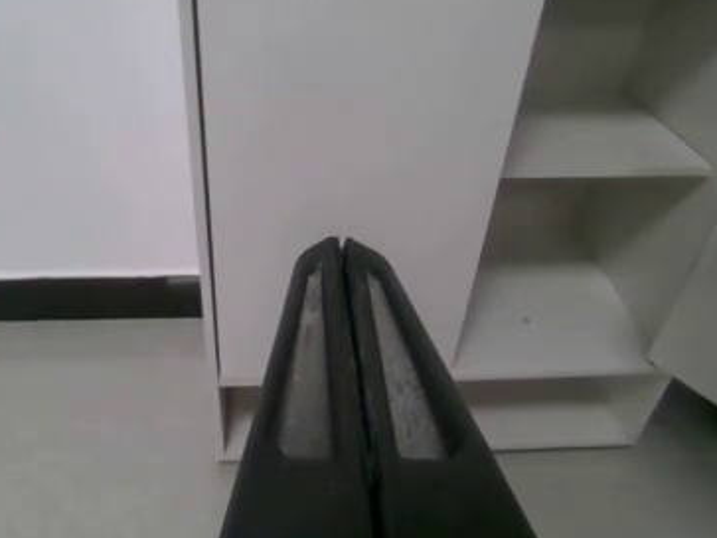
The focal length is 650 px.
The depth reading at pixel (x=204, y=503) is nineteen inches.
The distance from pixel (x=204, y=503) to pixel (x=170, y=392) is four inches.
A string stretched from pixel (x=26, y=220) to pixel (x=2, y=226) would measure one inch.
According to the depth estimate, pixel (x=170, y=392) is twenty-two inches from the camera.
